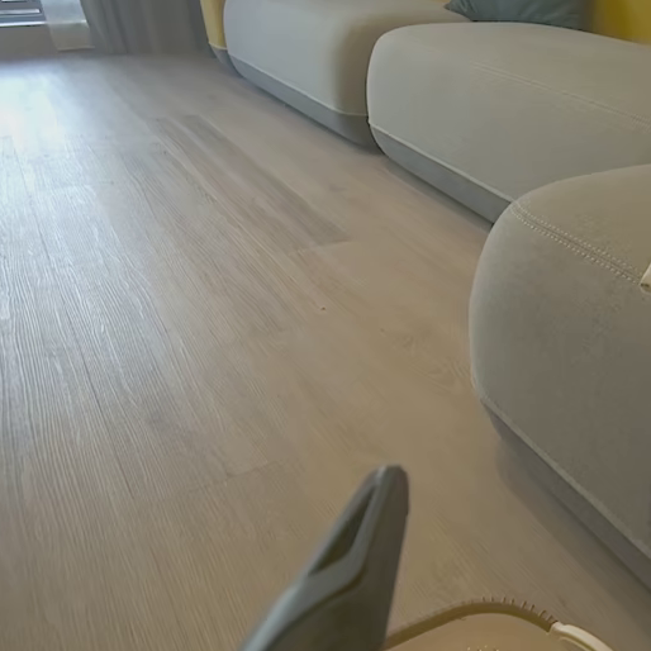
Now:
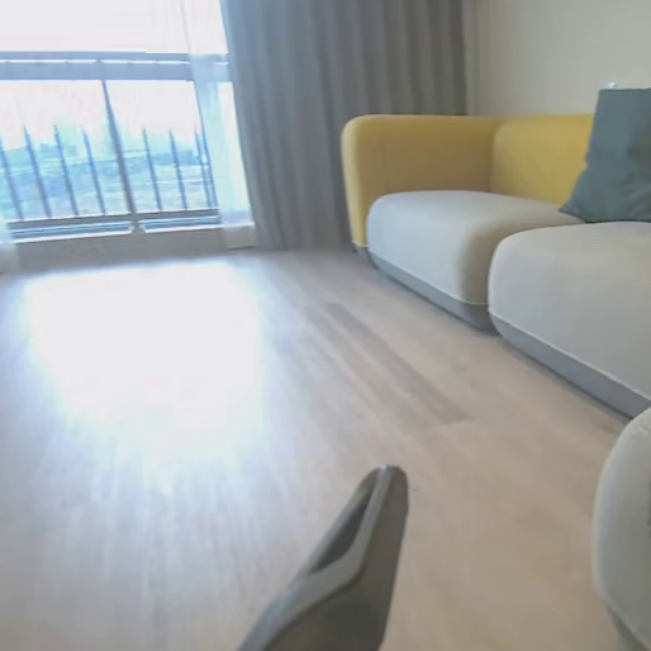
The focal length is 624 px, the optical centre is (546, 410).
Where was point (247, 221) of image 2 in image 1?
[78, 16]
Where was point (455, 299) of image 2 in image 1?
[330, 110]
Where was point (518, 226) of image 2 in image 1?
[398, 21]
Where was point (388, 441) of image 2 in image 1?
[257, 260]
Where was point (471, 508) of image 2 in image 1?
[351, 326]
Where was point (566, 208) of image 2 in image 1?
[453, 5]
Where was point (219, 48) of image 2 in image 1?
out of view
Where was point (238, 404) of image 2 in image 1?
[81, 222]
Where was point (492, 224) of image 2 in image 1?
[368, 19]
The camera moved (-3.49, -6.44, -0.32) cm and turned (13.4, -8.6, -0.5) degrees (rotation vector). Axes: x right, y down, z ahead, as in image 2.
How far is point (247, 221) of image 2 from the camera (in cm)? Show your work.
Match in image 1: (78, 16)
Lens distortion: too large to triangulate
Depth by eye ≈ 320.5 cm
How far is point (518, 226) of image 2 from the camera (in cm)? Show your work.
Match in image 1: (398, 21)
Lens distortion: too large to triangulate
Depth by eye ≈ 186.5 cm
